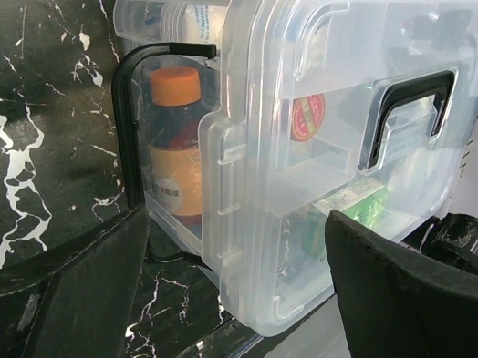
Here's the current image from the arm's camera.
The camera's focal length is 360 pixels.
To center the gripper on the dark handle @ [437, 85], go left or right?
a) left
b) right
b
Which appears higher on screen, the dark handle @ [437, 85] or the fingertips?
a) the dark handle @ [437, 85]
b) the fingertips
a
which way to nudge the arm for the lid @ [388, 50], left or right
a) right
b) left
a
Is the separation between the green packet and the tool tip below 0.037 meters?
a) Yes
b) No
b
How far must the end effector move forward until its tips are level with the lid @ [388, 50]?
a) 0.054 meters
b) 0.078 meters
a
